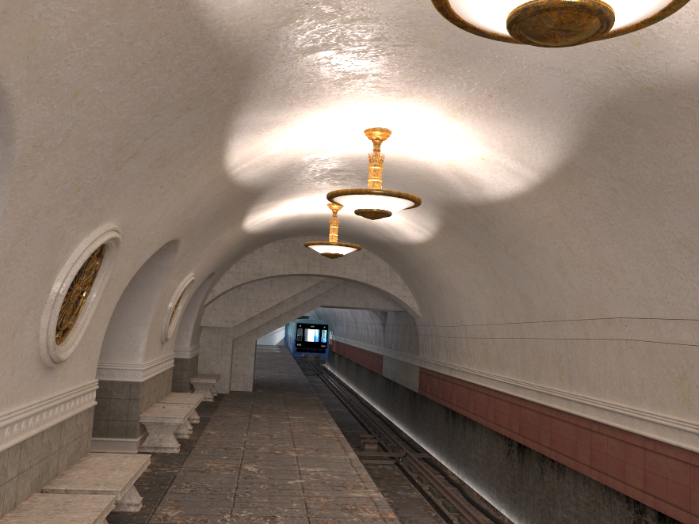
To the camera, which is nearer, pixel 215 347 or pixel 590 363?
pixel 590 363

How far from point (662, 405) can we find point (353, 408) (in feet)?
60.3

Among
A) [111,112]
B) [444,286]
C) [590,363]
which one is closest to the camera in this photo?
[111,112]

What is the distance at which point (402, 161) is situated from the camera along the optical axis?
8652 millimetres

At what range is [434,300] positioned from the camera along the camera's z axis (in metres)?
15.2

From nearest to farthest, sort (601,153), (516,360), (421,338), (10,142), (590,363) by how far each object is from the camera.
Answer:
(10,142), (601,153), (590,363), (516,360), (421,338)

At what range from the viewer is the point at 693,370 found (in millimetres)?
6262

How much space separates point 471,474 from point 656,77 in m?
10.1

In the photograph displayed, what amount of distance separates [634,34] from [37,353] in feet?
15.3

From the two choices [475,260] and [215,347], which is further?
[215,347]

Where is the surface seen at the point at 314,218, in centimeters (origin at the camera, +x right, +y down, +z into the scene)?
(-70, -86, 1406)

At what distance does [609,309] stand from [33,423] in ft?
18.8

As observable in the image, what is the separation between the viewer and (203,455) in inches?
389

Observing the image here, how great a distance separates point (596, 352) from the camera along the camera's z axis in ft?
26.7

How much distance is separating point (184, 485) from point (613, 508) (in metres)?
4.87

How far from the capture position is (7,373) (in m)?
4.71

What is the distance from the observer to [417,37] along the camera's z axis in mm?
5000

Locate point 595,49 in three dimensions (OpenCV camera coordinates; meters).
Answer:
(1.64, -1.42, 4.63)

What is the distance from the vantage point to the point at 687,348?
20.7ft

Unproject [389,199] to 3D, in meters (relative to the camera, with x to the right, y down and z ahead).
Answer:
(0.41, -0.64, 7.08)

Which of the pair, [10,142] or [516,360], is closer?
[10,142]

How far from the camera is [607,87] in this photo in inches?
197

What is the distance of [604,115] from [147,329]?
697cm
